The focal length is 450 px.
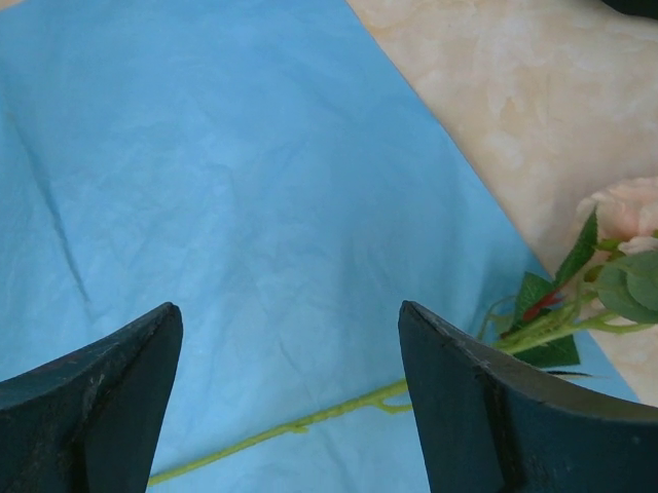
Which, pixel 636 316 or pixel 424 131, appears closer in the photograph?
pixel 636 316

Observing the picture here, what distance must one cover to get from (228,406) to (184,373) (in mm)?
38

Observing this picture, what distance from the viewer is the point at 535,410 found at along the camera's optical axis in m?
0.067

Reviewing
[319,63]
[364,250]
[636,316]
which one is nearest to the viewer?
[636,316]

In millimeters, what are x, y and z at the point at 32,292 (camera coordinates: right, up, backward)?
(-229, -35, -326)

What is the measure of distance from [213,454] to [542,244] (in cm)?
22.8

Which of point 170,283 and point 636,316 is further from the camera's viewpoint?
point 170,283

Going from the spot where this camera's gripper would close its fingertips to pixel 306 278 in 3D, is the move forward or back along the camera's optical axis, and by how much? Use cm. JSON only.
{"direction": "forward", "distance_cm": 12.4}

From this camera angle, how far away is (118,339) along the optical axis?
10.2 centimetres

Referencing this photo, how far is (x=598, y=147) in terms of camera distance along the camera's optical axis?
0.240m

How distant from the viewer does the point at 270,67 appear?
30.2cm

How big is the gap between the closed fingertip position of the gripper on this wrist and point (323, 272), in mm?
122

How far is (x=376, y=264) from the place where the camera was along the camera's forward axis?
0.860 feet

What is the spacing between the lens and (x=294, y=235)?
278 mm

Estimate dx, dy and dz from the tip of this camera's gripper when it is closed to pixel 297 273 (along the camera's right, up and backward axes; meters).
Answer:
(-0.006, 0.005, -0.126)

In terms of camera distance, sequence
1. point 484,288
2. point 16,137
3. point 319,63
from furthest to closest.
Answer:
point 16,137
point 319,63
point 484,288

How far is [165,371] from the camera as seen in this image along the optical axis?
0.413 feet

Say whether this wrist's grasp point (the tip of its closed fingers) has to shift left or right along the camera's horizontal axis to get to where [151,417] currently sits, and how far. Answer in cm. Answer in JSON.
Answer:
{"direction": "left", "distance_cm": 3.4}

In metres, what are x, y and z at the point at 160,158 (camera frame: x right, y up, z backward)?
(-0.122, 0.064, -0.314)

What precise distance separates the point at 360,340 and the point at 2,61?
0.391 m

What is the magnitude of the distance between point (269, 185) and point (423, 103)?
4.21 inches

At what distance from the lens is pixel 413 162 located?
0.868 ft

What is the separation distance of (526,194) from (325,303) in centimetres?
12.7

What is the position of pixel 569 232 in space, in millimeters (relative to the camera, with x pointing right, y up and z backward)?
(124, 7, -238)

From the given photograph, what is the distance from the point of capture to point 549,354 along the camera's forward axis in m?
0.228

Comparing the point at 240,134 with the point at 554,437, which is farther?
the point at 240,134

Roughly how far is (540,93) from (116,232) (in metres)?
0.288
